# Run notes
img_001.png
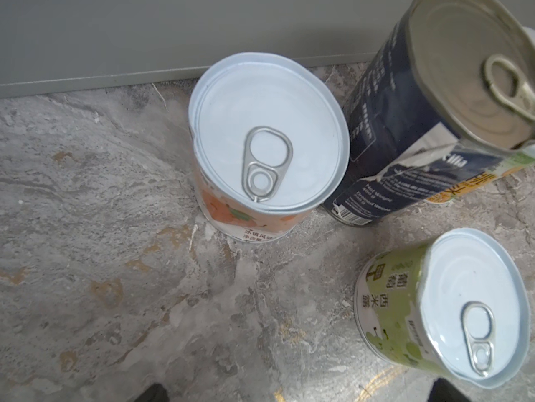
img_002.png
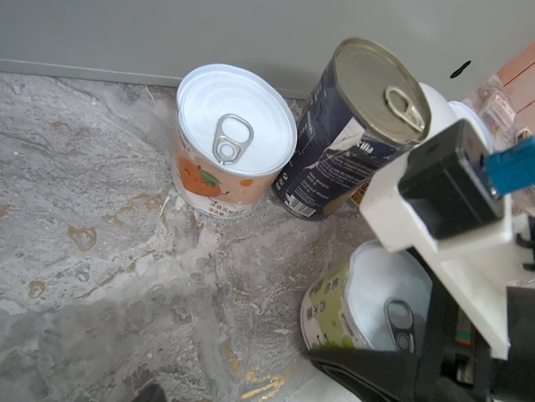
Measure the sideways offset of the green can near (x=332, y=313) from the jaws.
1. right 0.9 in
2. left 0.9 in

1.

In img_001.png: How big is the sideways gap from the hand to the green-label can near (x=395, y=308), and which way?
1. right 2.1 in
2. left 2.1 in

1.

